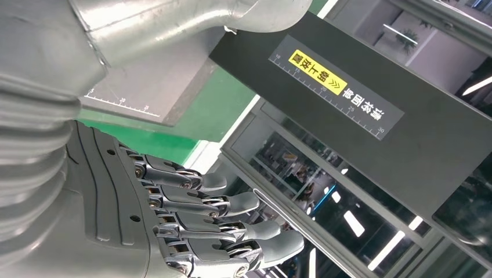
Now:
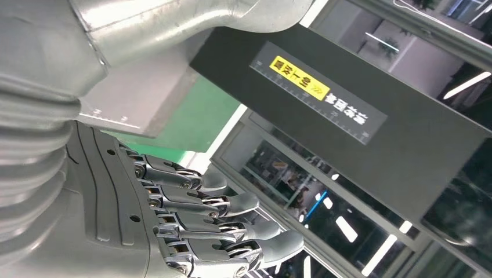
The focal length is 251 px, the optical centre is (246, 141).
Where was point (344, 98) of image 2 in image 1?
[362, 94]
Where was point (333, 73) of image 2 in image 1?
[352, 68]
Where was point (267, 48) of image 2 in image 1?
[286, 41]
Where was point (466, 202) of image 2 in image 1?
[480, 200]
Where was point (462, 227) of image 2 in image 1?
[475, 225]
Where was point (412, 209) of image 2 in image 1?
[425, 206]
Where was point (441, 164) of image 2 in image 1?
[457, 162]
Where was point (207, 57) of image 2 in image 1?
[227, 49]
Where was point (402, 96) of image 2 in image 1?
[421, 93]
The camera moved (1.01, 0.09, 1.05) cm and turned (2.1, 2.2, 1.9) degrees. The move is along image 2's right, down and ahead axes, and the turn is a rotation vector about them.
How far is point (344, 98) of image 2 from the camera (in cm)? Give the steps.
In image 1: (362, 94)
Lens distortion: small
Corrected for the turn = (362, 94) rotated by (-2.1, -2.2, -1.9) degrees = (348, 101)
Parallax in x = 348 - 344 = 4 px, too small to triangulate
Depth by eye ≈ 34.0 cm
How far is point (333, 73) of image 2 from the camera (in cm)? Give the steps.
In image 1: (352, 68)
Lens distortion: small
Corrected for the turn = (352, 68) rotated by (-2.1, -2.2, -1.9) degrees = (338, 76)
Parallax in x = 338 - 333 = 5 px, too small to triangulate
Depth by eye ≈ 34.8 cm
